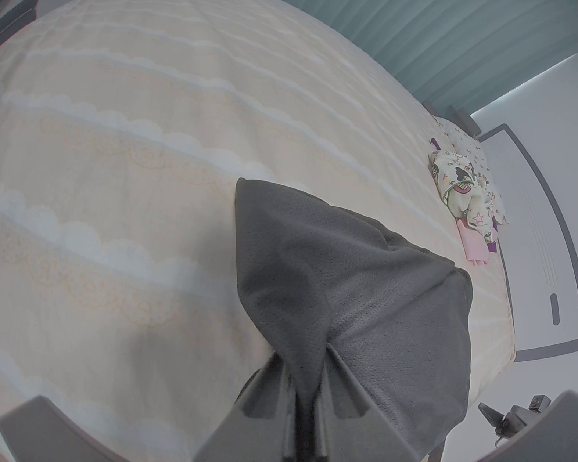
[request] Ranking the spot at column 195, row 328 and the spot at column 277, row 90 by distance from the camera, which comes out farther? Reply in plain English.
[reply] It's the spot at column 277, row 90.
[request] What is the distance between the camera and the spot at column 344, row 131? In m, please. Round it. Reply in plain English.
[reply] Somewhere near 0.21m.
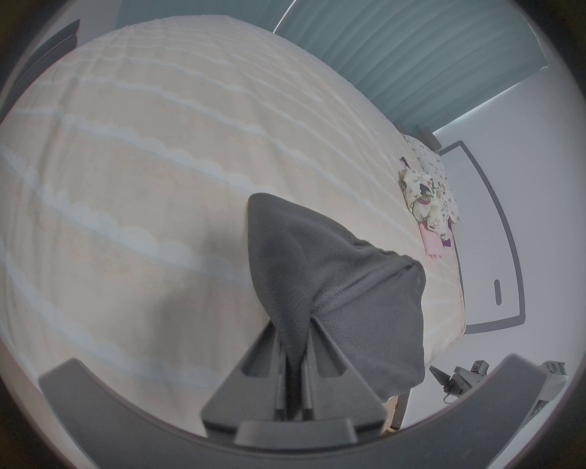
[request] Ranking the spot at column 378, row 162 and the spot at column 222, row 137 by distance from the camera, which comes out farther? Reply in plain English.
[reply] It's the spot at column 378, row 162.
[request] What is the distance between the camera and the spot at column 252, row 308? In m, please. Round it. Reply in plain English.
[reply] Somewhere near 0.11m.
